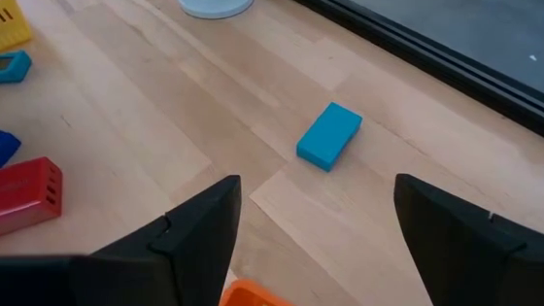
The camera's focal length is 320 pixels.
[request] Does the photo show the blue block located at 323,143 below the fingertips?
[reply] no
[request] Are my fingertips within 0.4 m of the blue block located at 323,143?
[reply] yes
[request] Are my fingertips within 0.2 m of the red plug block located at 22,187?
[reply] no
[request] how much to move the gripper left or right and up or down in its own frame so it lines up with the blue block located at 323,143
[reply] right by 0.016 m / down by 0.048 m
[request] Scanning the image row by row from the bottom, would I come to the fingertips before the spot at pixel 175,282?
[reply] no
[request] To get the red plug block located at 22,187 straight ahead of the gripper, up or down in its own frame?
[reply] down
